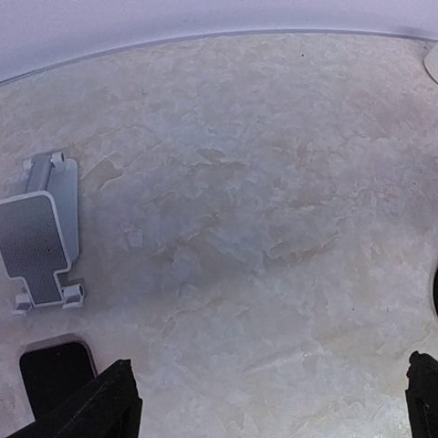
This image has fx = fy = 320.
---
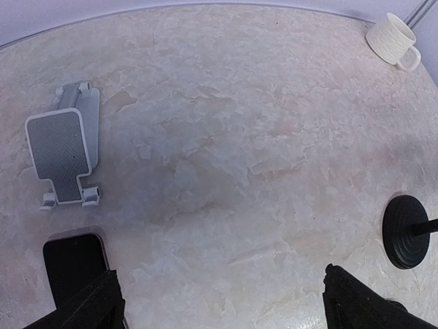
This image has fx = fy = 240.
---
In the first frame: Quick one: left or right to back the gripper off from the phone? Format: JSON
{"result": "right"}
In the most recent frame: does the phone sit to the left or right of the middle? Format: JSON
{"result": "left"}
